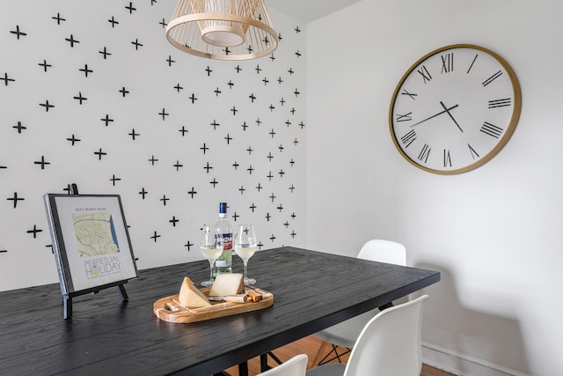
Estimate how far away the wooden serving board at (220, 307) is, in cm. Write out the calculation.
Edge pixels: (152, 312), (274, 300)
True size: about 36.4 cm
Size in the image = sqrt((274 - 152)^2 + (312 - 300)^2) = 123 px
Focal length: about 360 px
Distance from the camera = focal length * true size / size in the image = 360 * 36.4 / 123 = 106.5 cm
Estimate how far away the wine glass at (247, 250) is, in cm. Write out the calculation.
Edge pixels: (246, 224), (246, 284)
True size: about 22.0 cm
Size in the image = 284 - 224 = 60 px
Distance from the camera = focal length * true size / size in the image = 360 * 22.0 / 60 = 132.0 cm
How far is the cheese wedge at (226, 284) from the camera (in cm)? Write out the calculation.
Edge pixels: (209, 290), (244, 288)
True size: about 11.6 cm
Size in the image = sqrt((244 - 209)^2 + (290 - 288)^2) = 35 px
Distance from the camera = focal length * true size / size in the image = 360 * 11.6 / 35 = 119.3 cm
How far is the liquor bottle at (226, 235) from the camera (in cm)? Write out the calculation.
Edge pixels: (225, 202), (222, 273)
True size: about 26.5 cm
Size in the image = sqrt((225 - 222)^2 + (273 - 202)^2) = 71 px
Distance from the camera = focal length * true size / size in the image = 360 * 26.5 / 71 = 134.4 cm
